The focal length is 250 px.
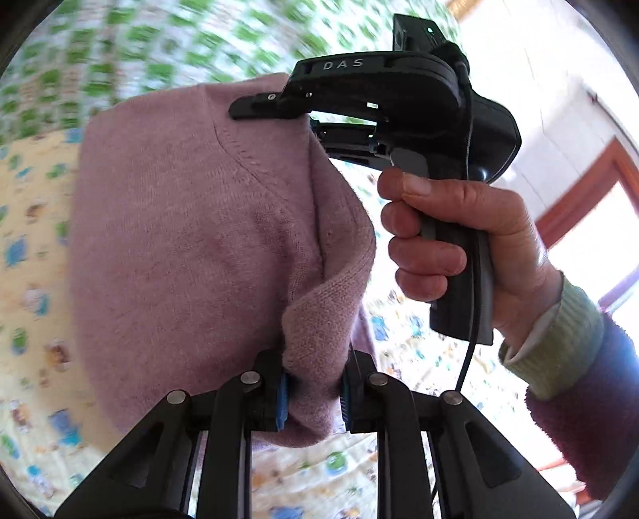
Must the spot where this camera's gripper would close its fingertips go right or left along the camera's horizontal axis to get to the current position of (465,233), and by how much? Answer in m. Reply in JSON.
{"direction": "right", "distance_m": 0.072}

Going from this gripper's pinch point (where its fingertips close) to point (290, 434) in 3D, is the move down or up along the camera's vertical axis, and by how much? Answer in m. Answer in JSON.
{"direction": "down", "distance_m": 0.039}

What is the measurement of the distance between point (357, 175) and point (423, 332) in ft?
1.01

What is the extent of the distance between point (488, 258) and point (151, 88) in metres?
0.40

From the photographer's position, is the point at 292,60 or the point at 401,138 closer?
the point at 401,138

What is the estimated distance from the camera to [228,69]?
0.24m

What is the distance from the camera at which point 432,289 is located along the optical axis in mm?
109

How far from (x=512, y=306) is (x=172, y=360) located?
16.9cm

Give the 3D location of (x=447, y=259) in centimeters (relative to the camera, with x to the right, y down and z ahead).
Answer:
(5.9, -0.4, 9.9)

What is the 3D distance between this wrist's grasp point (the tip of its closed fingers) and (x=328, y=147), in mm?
114

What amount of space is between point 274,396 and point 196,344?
0.171 ft

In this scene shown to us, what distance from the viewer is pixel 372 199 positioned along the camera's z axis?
43.8 cm

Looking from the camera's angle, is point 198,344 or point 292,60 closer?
point 198,344

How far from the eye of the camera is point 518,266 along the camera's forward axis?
8.6cm

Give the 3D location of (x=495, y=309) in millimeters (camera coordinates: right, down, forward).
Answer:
(95, 22, 103)

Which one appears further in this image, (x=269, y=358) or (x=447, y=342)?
(x=447, y=342)

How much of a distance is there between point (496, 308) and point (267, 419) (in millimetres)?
119

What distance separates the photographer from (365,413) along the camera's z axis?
0.211ft

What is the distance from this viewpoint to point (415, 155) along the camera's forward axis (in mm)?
111

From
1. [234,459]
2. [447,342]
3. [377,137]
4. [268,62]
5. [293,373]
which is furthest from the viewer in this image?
[447,342]

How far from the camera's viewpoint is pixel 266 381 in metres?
0.07

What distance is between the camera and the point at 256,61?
0.25 metres

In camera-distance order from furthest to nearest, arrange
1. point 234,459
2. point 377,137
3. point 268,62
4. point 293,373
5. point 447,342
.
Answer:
1. point 447,342
2. point 268,62
3. point 377,137
4. point 293,373
5. point 234,459

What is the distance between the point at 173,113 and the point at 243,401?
16.2cm

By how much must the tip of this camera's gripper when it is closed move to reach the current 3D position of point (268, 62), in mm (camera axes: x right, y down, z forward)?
(-66, -327, 126)

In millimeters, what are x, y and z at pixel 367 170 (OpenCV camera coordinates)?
(109, -202, 479)

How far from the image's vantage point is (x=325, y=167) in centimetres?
13.1
